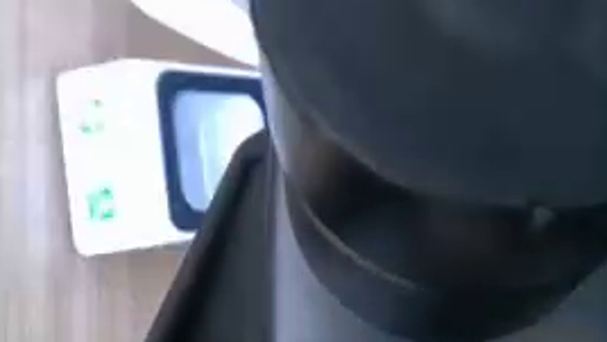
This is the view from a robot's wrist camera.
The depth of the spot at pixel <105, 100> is 36.2 cm.
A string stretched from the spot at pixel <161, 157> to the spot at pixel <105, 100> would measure 3.9 cm.
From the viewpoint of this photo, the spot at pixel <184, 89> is 36.4 cm away.
